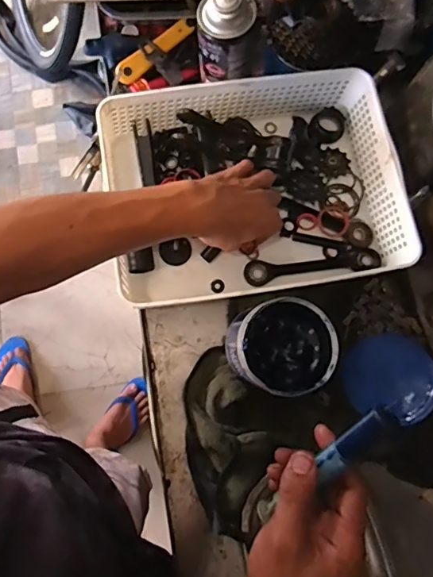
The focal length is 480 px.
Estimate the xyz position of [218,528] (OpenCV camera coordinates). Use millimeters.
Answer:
(-1, 265, 555)

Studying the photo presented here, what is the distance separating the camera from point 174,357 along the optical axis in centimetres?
59.1

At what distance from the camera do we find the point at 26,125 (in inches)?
58.53

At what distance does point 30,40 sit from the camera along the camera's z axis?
149.7cm

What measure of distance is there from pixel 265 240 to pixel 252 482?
275 millimetres

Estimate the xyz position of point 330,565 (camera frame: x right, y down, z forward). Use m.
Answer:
(0.078, 0.195, 0.364)

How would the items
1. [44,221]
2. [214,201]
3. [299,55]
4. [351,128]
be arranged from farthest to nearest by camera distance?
[351,128] > [299,55] > [214,201] > [44,221]

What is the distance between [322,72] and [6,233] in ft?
1.363

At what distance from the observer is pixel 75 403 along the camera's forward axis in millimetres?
1380

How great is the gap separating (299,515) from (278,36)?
1.636ft

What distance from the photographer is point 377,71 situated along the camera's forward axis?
25.80 inches

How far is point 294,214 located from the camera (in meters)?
0.602

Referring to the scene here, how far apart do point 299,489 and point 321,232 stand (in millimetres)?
323

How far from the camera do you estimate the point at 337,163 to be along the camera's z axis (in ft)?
2.030

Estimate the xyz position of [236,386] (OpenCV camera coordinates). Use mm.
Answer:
(20, 110, 562)

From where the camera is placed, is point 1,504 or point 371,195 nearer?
point 1,504

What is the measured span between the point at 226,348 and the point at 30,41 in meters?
1.438

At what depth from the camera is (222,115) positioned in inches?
23.29

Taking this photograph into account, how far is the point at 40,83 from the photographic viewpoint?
1534 mm

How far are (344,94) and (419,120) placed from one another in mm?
102

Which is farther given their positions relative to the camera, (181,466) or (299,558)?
(181,466)

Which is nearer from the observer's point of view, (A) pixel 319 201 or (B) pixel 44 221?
(B) pixel 44 221

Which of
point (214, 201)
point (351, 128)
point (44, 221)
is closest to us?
point (44, 221)
